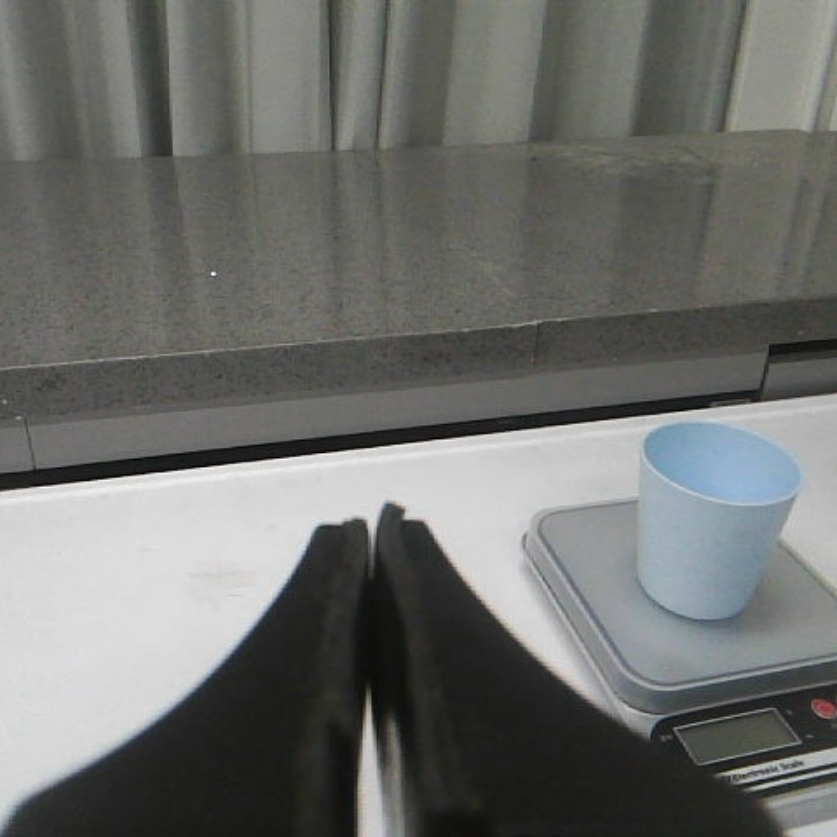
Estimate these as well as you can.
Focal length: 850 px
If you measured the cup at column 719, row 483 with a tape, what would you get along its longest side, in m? 0.100 m end to end.
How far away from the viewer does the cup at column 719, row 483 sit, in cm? 45.5 cm from the camera.
